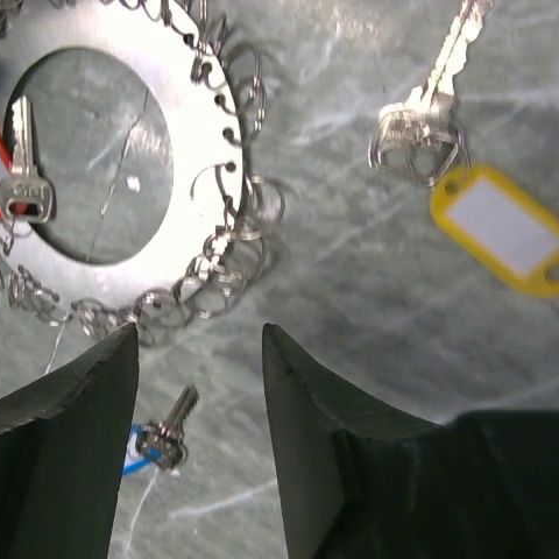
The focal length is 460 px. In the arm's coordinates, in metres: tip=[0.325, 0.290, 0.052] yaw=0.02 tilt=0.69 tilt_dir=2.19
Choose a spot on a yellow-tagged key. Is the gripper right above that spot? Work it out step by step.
Yellow-tagged key: pixel (523, 243)
Going straight down, the gripper lands at: (242, 296)
Gap right in the picture ≈ 0.090 m
Gap up in the picture ≈ 0.031 m
Picture right, in the arm's axes = (cos(yaw), sin(yaw)) = (cos(0.02), sin(0.02)) = (1.000, 0.020)
Picture up, in the arm's axes = (-sin(yaw), cos(yaw)) = (-0.020, 1.000)
Move = gap right × picture right + gap up × picture up = 0.090 × (1.000, 0.020) + 0.031 × (-0.020, 1.000) = (0.089, 0.033) m
Target = tip + move = (0.325, 0.290) + (0.089, 0.033) = (0.414, 0.323) m
Length of the move = √(0.089² + 0.033²) = 0.095 m
Lined up (within 0.02 m)? 0.095 ≥ 0.02, so no
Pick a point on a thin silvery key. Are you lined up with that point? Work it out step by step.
Thin silvery key: pixel (419, 131)
Going straight down, the gripper lands at: (242, 296)
Gap right in the picture ≈ 0.057 m
Gap up in the picture ≈ 0.063 m
Picture right, in the arm's axes = (cos(yaw), sin(yaw)) = (cos(0.02), sin(0.02)) = (1.000, 0.020)
Picture up, in the arm's axes = (-sin(yaw), cos(yaw)) = (-0.020, 1.000)
Move = gap right × picture right + gap up × picture up = 0.057 × (1.000, 0.020) + 0.063 × (-0.020, 1.000) = (0.056, 0.064) m
Target = tip + move = (0.325, 0.290) + (0.056, 0.064) = (0.381, 0.354) m
Length of the move = √(0.056² + 0.064²) = 0.085 m
Lined up (within 0.02 m)? 0.085 ≥ 0.02, so no
